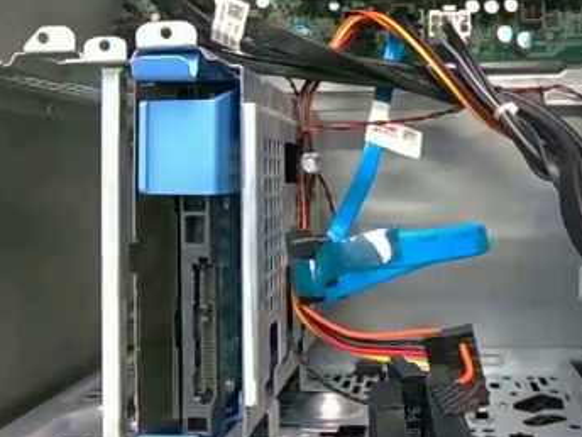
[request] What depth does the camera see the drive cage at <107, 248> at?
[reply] 0.20 m.
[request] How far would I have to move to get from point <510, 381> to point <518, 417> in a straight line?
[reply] 0.04 m.
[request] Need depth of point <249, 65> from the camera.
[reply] 0.27 m.
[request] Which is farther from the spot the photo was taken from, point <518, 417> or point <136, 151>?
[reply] Point <518, 417>.
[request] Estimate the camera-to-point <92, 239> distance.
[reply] 0.32 m.
